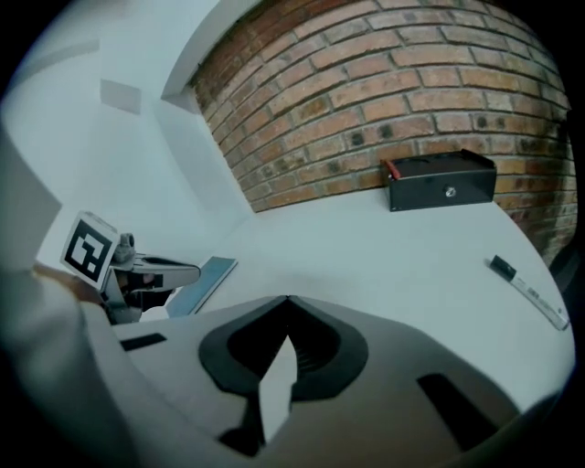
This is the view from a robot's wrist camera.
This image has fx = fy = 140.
range to the surface at 369,276:
7 inches
nearest pick (the surface at 279,252, the surface at 195,173):
the surface at 279,252
depth reading for the surface at 186,204:
17 inches
